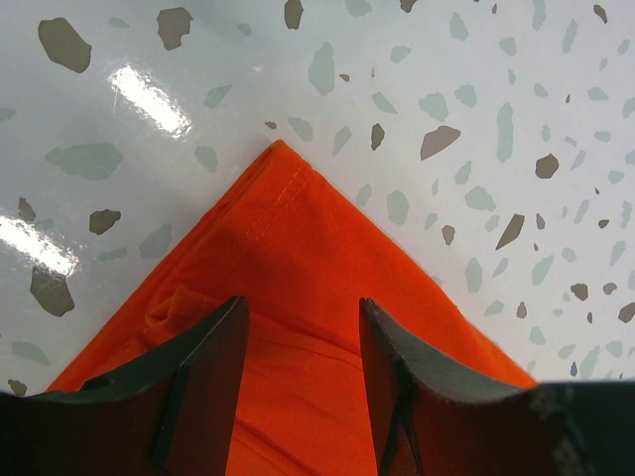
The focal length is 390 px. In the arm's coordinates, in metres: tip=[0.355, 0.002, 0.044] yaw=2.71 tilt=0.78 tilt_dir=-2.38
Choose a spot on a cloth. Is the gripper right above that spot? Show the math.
Cloth: pixel (283, 242)
Spot straight below the gripper: (283, 287)
Offset right in the image ≈ -0.001 m
Offset up in the image ≈ 0.021 m
Image right, in the arm's axes = (cos(yaw), sin(yaw)) = (cos(2.71), sin(2.71)) = (-0.908, 0.418)
Image up, in the arm's axes = (-sin(yaw), cos(yaw)) = (-0.418, -0.908)
Move = offset right * image right + offset up * image up = -0.001 * (-0.908, 0.418) + 0.021 * (-0.418, -0.908) = (-0.008, -0.019) m
Target = tip + move = (0.355, 0.002) + (-0.008, -0.019) = (0.347, -0.017) m
Distance to move = sqrt((-0.008)^2 + (-0.019)^2) = 0.021 m
Lined up (within 0.02 m)? 0.021 >= 0.02, so no
